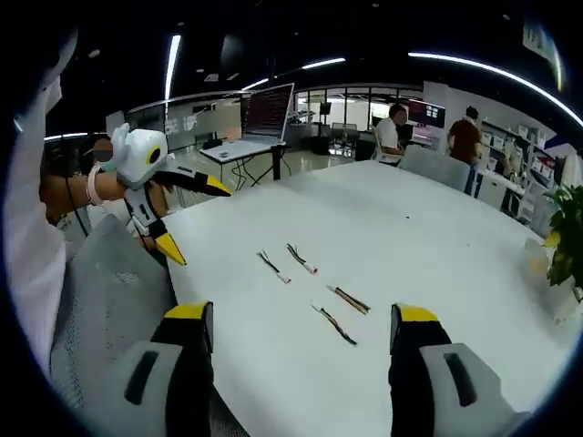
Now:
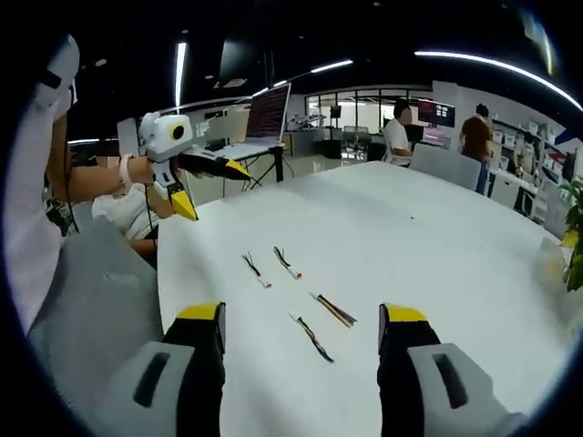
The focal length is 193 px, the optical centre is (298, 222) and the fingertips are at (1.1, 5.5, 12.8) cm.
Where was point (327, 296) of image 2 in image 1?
[342, 288]
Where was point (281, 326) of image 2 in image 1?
[303, 316]
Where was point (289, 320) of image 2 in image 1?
[311, 311]
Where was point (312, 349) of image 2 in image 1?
[336, 334]
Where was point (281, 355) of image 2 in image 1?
[309, 342]
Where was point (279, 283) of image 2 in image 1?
[297, 278]
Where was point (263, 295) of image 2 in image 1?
[283, 289]
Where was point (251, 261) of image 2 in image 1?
[267, 258]
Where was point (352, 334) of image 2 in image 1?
[368, 321]
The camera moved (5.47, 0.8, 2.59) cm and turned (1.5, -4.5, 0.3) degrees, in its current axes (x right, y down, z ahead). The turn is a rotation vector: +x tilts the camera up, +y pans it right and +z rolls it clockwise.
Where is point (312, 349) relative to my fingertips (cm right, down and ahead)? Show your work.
Same point in image 1: (336, 334)
Lens distortion: too large to triangulate
Depth ≈ 19.5 cm
Right of the camera ≈ 1.7 cm
Down from the camera ≈ 15.2 cm
Offset = (right, down, depth) − fingertips = (1.7, 15.2, 19.5) − (1.1, 5.5, 12.8) = (0.6, 9.7, 6.7) cm
Between the fingers? no
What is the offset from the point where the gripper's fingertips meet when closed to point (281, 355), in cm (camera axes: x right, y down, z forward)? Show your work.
Same point in image 1: (309, 342)
Lens distortion: too large to triangulate
Depth ≈ 18.8 cm
Right of the camera ≈ -2.0 cm
Down from the camera ≈ 15.8 cm
Offset = (right, down, depth) − fingertips = (-2.0, 15.8, 18.8) − (1.1, 5.5, 12.8) = (-3.1, 10.3, 6.0) cm
Between the fingers? no
